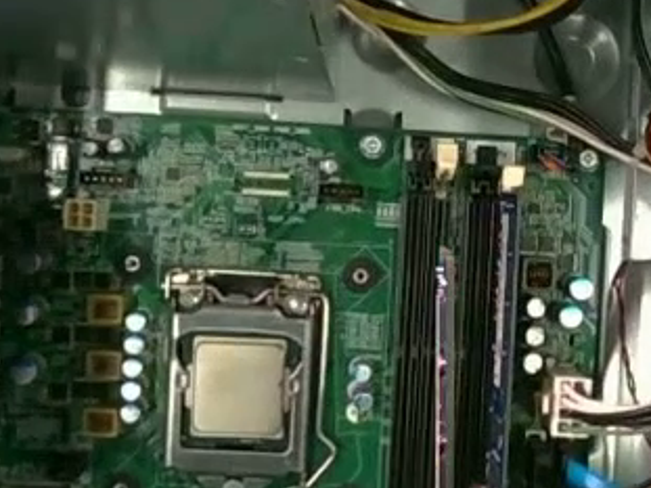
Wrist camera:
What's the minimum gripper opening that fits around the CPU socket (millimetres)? 49 mm
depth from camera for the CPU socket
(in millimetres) 269 mm
